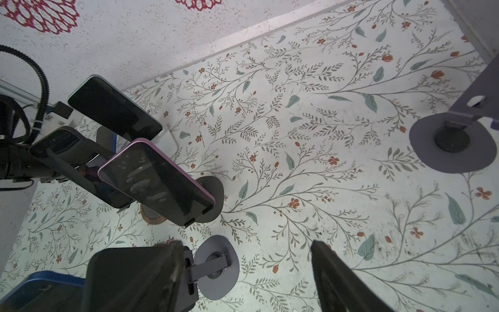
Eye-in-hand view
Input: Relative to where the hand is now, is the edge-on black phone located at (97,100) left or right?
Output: Left
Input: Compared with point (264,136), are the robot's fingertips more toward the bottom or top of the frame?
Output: Bottom
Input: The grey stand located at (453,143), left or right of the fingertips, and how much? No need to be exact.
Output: 278 mm to the right
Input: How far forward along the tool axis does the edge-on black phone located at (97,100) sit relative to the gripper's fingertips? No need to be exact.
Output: 256 mm
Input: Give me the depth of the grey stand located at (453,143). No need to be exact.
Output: 233 mm
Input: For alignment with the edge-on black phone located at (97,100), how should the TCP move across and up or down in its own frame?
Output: 263 mm to the left / 24 mm up
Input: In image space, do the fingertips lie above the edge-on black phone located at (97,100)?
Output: No
